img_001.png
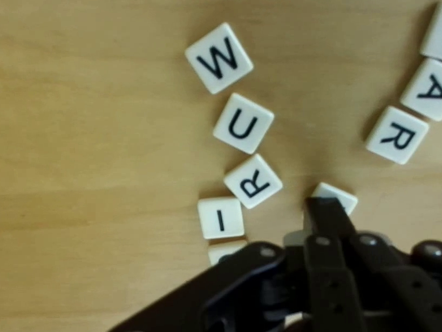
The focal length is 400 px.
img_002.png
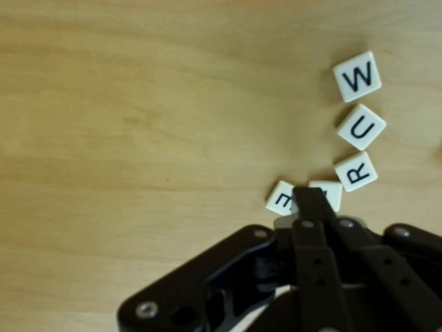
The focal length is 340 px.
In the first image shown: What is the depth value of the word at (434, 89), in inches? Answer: 5.6
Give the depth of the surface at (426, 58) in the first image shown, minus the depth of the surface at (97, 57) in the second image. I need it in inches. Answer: -0.9
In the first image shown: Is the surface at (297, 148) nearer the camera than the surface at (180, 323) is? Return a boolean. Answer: false
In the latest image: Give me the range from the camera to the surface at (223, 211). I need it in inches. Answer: 7.8
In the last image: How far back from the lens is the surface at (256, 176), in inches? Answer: 7.4
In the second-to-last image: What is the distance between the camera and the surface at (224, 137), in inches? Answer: 6.1
